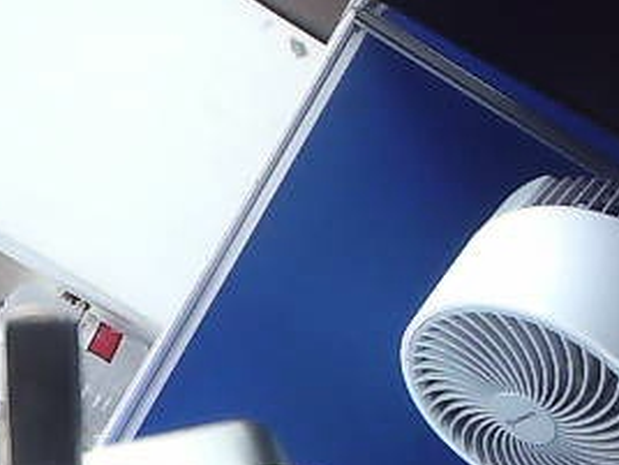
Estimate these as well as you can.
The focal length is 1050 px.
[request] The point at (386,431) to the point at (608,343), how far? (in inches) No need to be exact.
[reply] Close to 8 inches.
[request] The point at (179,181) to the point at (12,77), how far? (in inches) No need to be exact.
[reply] Close to 12 inches.
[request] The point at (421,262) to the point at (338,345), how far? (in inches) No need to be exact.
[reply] Close to 3 inches.
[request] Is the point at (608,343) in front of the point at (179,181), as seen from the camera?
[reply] yes
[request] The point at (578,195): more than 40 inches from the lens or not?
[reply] no
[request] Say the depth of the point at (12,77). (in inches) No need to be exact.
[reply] Approximately 63 inches.
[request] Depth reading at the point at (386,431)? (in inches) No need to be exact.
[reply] Depth: 30 inches.
